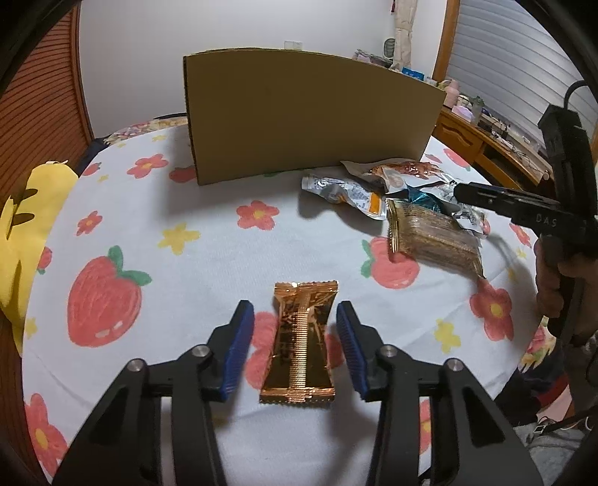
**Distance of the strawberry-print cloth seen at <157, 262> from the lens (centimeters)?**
13.9cm

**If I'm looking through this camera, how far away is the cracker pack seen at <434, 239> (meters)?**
0.159m

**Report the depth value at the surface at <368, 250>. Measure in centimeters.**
16.7cm

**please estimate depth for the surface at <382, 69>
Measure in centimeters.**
15.7cm

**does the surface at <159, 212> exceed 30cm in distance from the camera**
no

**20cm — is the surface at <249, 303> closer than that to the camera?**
yes

